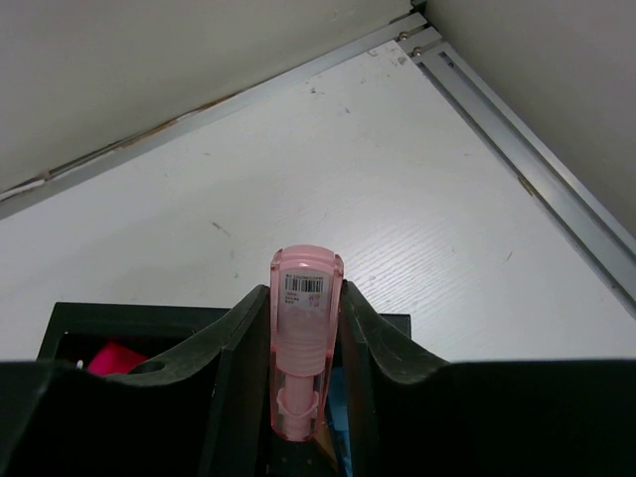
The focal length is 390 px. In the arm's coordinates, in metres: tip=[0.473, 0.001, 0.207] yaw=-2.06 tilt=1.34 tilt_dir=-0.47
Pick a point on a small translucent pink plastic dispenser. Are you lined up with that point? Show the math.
Small translucent pink plastic dispenser: pixel (308, 272)
Where the gripper would land, going straight down: (306, 292)
Error right in the image ≈ 0.003 m
Error up in the image ≈ 0.003 m
Image right, in the arm's axes = (cos(yaw), sin(yaw)) = (cos(-2.06), sin(-2.06)) = (-0.470, -0.883)
Image up, in the arm's axes = (-sin(yaw), cos(yaw)) = (0.883, -0.470)
Move = error right × image right + error up × image up = 0.003 × (-0.470, -0.883) + 0.003 × (0.883, -0.470) = (0.001, -0.004) m
Target = tip + move = (0.473, 0.001) + (0.001, -0.004) = (0.474, -0.003) m
Distance to move = √(0.001² + (-0.004)²) = 0.004 m
Lined up (within 0.02 m)? 0.004 < 0.02, so yes
